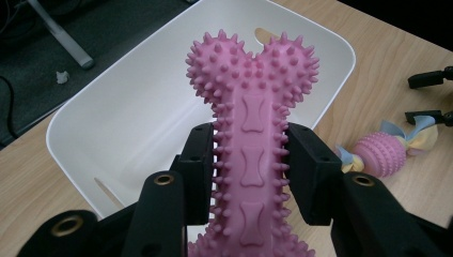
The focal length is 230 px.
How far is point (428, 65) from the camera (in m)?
0.393
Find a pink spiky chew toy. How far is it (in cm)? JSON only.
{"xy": [381, 149], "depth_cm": 27.4}
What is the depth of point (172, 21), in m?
0.252
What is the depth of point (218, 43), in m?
0.086
